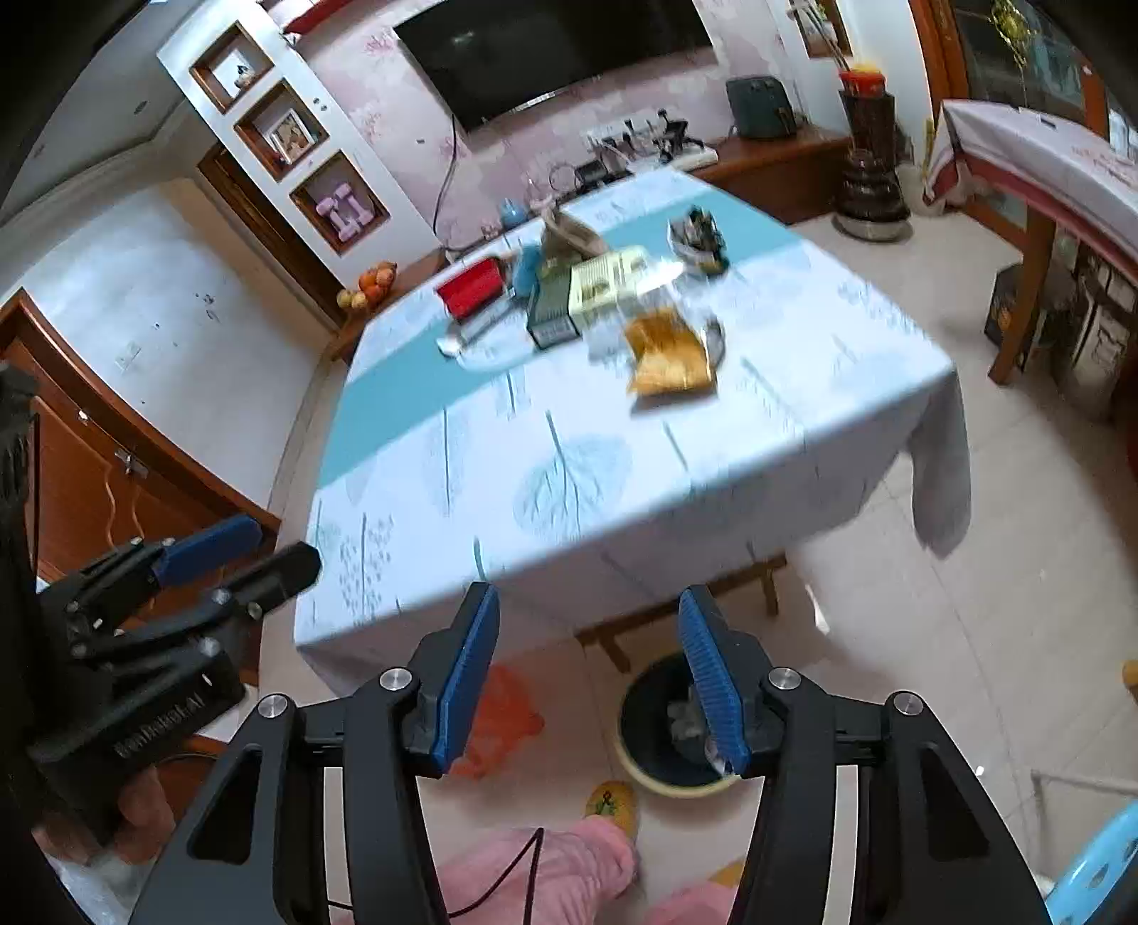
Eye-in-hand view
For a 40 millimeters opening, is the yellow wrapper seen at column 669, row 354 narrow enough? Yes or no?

No.

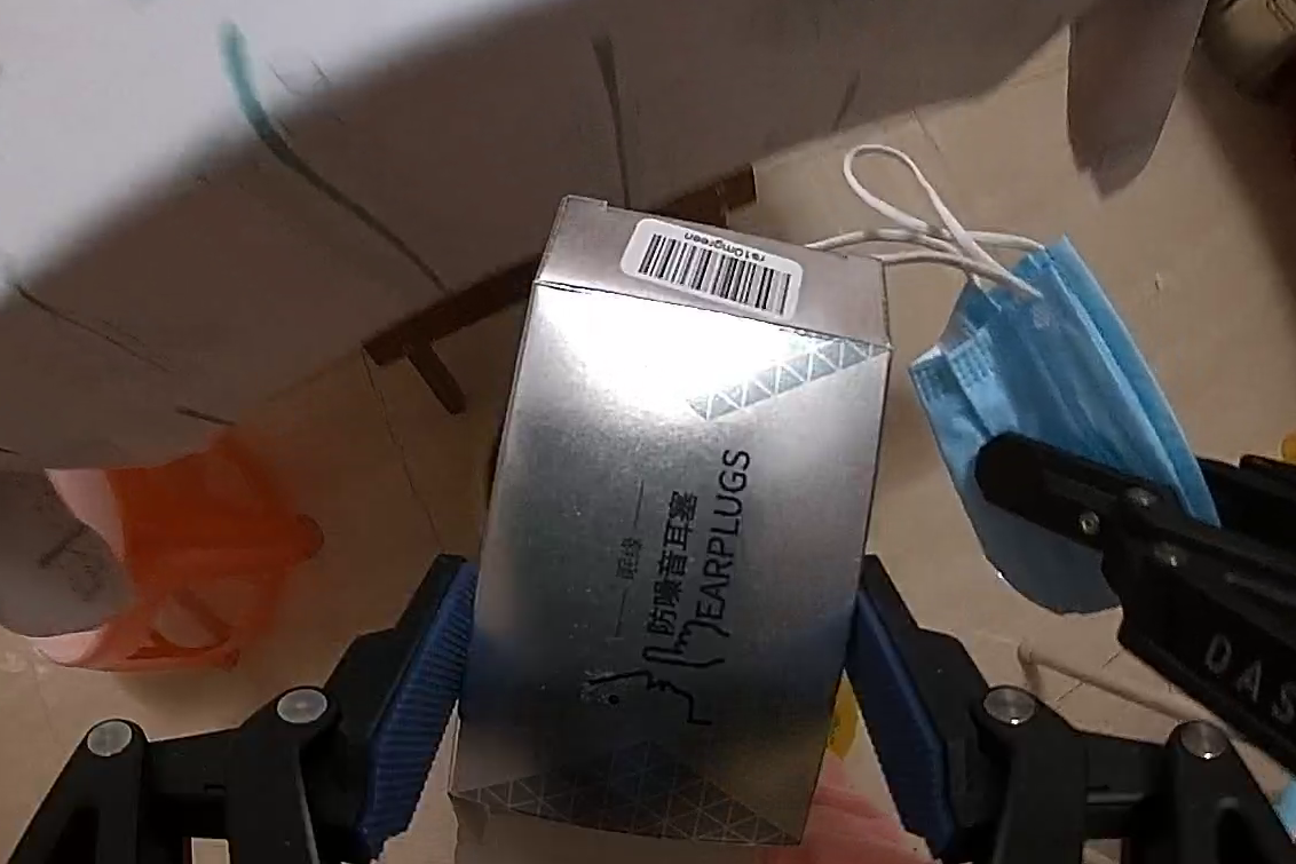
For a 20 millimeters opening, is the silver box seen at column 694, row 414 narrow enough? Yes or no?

No.

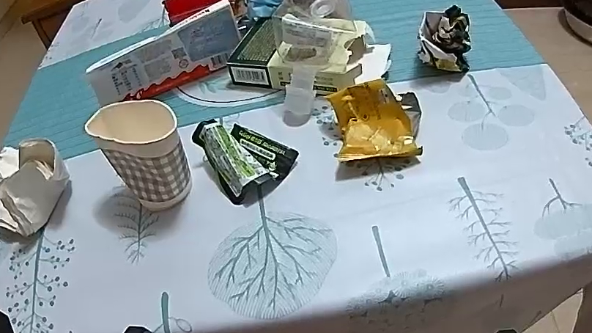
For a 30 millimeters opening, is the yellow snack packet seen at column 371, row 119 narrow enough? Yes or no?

No.

